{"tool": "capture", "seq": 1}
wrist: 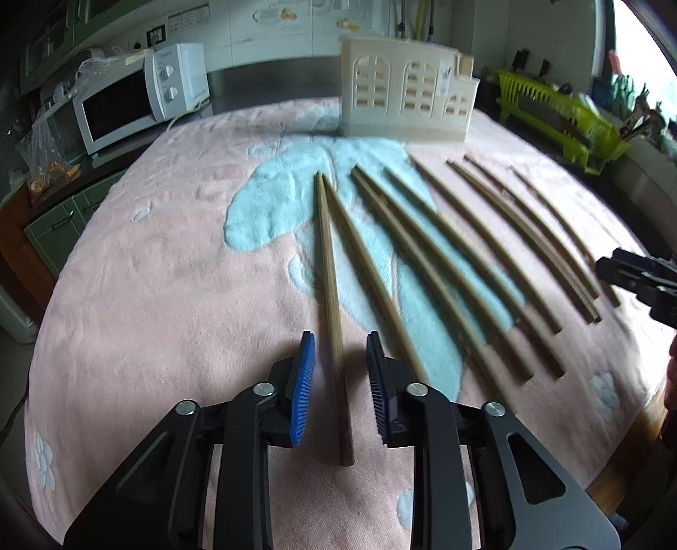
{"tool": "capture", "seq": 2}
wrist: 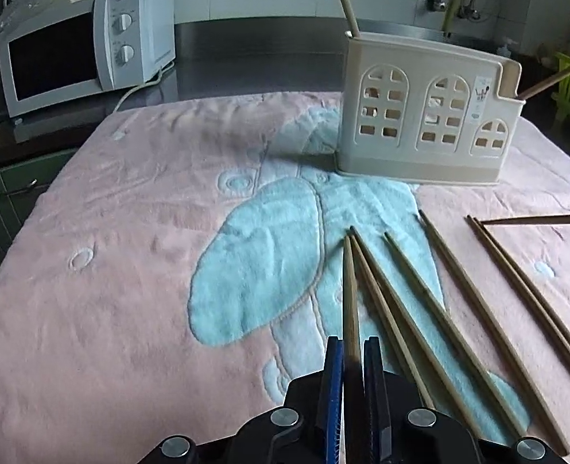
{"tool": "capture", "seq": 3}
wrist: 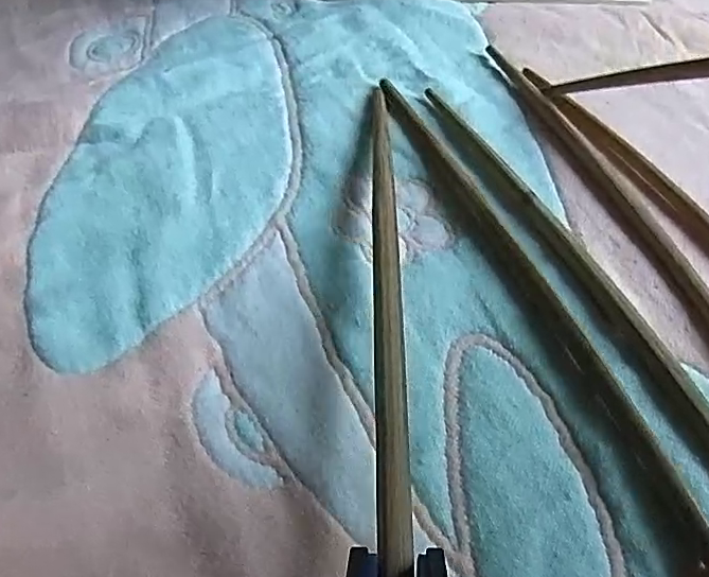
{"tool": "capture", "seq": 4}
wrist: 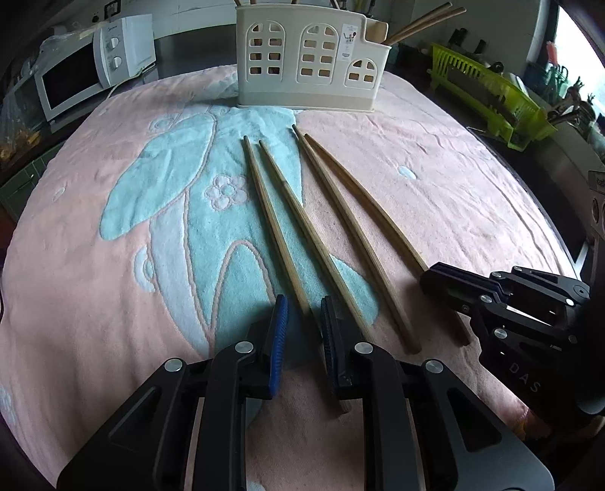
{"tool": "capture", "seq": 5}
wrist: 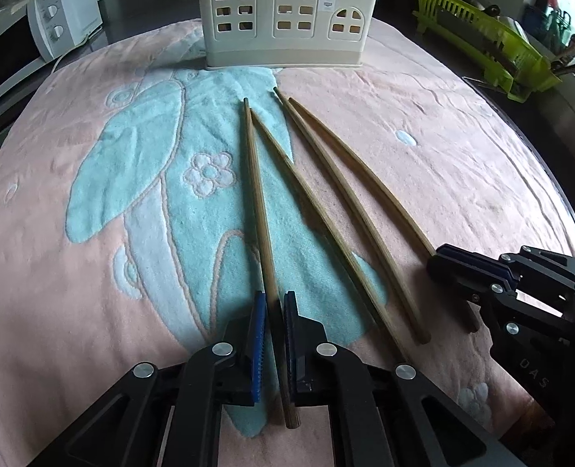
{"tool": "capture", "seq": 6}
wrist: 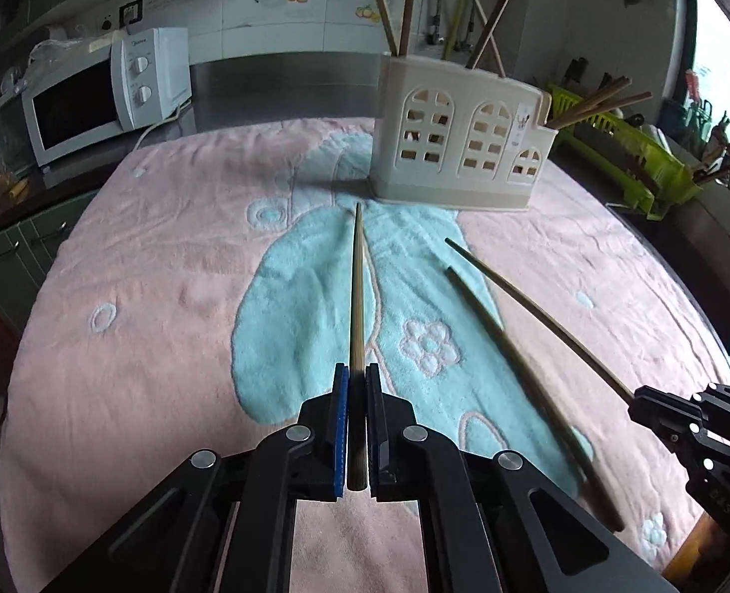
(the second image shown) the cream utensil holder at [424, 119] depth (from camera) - 31.1 centimetres.
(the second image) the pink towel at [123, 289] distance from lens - 24.3 centimetres.
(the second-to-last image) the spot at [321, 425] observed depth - 10.2 centimetres.
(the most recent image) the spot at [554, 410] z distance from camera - 16.1 centimetres.
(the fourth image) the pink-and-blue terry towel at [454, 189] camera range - 21.0 centimetres.
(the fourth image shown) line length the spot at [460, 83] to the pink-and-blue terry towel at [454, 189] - 61.3 centimetres.
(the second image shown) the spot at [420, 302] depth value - 22.9 centimetres.
